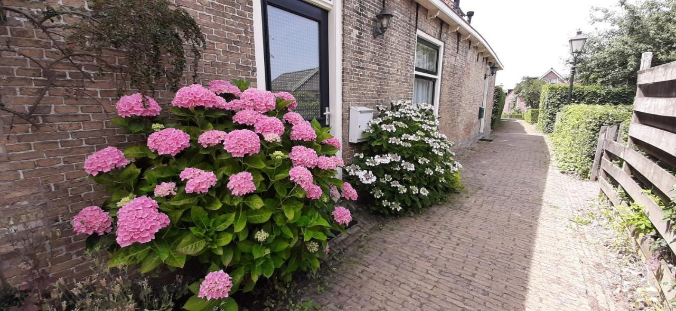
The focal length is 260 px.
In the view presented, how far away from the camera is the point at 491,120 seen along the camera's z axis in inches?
640

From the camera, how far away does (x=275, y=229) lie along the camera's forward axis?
6.36 ft

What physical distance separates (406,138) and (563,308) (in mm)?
2496

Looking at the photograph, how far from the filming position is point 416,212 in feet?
13.3

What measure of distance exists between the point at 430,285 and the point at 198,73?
2.94 meters

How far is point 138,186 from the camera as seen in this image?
185cm

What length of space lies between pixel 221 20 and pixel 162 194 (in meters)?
1.75

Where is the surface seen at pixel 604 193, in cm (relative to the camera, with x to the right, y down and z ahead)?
(424, 61, 416)

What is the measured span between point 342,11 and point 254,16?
1427 millimetres

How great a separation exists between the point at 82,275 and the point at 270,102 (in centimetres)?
192

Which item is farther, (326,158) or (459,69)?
(459,69)

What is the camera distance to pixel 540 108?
54.0 feet

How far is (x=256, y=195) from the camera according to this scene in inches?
73.2

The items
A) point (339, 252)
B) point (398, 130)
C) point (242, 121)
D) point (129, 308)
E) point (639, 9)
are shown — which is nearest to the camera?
point (129, 308)

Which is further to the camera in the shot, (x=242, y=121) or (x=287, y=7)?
(x=287, y=7)

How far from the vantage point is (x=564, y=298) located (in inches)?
89.8

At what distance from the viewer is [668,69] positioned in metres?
2.59

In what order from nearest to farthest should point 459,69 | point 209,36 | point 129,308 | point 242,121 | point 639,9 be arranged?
point 129,308 → point 242,121 → point 209,36 → point 459,69 → point 639,9

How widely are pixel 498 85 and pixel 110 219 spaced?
22.0m

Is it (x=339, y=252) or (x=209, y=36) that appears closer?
(x=209, y=36)

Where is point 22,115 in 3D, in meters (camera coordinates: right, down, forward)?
(-1.97, -0.25, 1.63)

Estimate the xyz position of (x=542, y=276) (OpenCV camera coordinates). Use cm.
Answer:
(202, 119, 257)

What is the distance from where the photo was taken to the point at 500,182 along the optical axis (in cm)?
559
